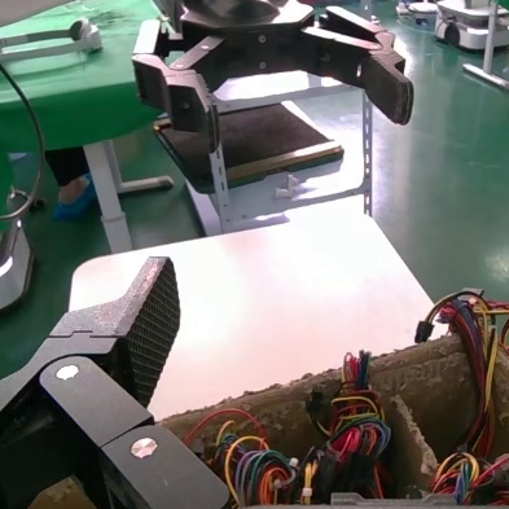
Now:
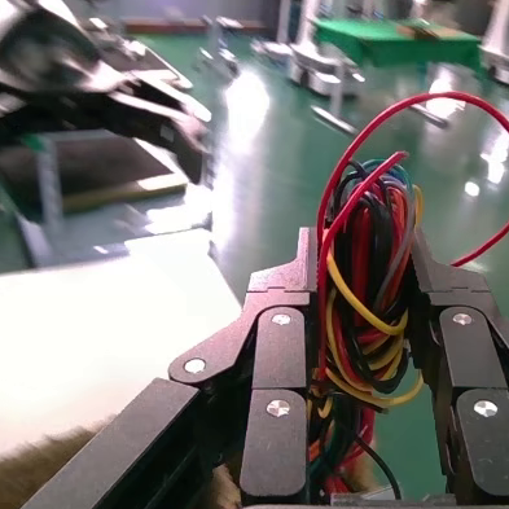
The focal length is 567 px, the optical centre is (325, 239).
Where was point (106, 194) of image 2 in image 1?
[267, 164]
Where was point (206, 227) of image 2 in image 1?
[362, 192]
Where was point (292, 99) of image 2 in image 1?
[438, 57]
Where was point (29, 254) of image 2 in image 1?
[200, 224]
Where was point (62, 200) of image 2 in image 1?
[226, 171]
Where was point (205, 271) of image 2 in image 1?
[369, 232]
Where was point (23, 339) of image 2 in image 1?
[207, 299]
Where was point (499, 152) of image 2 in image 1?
out of view
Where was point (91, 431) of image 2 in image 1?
[290, 383]
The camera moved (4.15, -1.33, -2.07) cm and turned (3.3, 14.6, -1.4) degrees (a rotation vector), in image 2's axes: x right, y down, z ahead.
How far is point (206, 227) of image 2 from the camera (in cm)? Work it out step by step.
Same point in image 1: (362, 192)
Lens distortion: small
With the camera's turn undone = (362, 192) rotated by (-3.3, -14.6, 1.4) degrees = (217, 224)
Shift in x = 217 − 206 = 11 px
Pixels from centre = 217 − 325 = -108 px
Depth = (focal length × move right − pixels from centre × move ahead) ÷ shift = (567 × 4.15 − (-108) × (-2.07)) ÷ 11 = (2353.05 − 223.56) ÷ 11 = 2129.49 ÷ 11 = 193.6 cm
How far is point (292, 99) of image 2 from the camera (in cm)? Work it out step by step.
Same point in image 1: (438, 57)
Lens distortion: small
With the camera's turn undone = (438, 57) rotated by (-3.3, -14.6, 1.4) degrees = (295, 96)
Shift in x = 295 − 292 = 3 px, too small to triangulate
Estimated depth ≈ 448.5 cm
